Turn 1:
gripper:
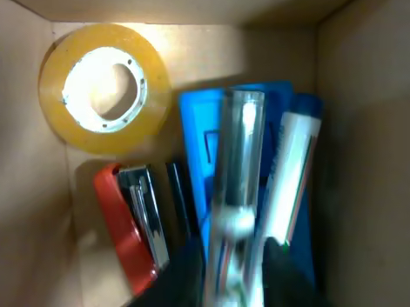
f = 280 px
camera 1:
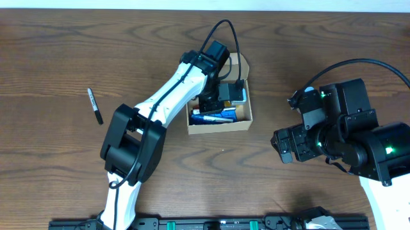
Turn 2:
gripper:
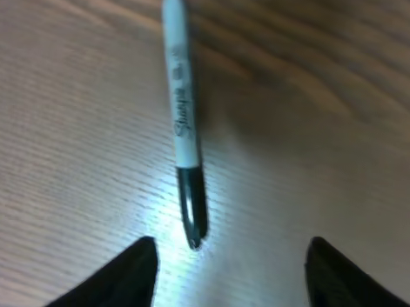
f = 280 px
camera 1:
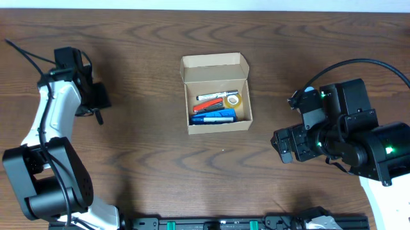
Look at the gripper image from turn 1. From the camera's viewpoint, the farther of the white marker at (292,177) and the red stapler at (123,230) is the red stapler.
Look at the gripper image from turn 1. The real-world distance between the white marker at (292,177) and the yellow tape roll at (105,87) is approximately 9.3 cm.
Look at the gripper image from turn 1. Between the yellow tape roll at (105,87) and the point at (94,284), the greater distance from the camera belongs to the point at (94,284).
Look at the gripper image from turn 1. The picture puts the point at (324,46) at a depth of 13.0 cm.
